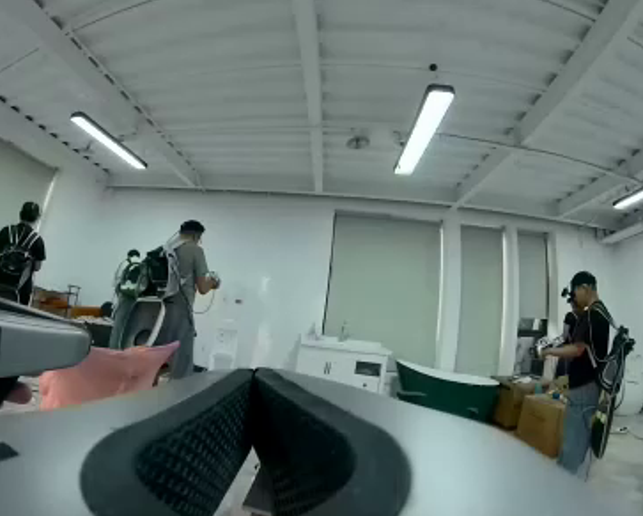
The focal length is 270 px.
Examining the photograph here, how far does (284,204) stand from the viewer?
12.304 feet

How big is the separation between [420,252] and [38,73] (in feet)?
16.227

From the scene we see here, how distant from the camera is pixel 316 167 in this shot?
9.612 ft

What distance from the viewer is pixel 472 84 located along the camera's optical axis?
1.759m

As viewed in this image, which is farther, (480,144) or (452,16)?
(480,144)

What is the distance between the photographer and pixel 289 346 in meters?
3.363

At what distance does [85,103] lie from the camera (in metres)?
1.892

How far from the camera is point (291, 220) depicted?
12.166 feet

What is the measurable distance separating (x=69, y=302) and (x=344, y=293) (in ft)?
14.223

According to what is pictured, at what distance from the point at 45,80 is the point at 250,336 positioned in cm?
383.2

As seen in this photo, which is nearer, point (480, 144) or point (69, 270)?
point (480, 144)

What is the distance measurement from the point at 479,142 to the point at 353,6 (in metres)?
1.844

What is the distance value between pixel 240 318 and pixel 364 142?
2440mm

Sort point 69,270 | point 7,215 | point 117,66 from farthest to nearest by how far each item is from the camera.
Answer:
point 69,270 → point 7,215 → point 117,66

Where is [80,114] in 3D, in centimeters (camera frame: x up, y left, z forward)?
(132.1, 213.7, 161.0)

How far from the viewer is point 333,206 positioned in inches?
148.01

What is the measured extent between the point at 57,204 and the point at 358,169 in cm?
450.3

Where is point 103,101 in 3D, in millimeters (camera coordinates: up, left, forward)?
(1456, 1946, 1704)

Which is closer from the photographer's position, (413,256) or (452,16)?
(452,16)

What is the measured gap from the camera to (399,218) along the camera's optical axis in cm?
378.5

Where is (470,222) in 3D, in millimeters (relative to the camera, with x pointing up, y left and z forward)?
(459, -2088, 3669)

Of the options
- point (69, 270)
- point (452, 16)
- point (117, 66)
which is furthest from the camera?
point (69, 270)

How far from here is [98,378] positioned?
2.837ft
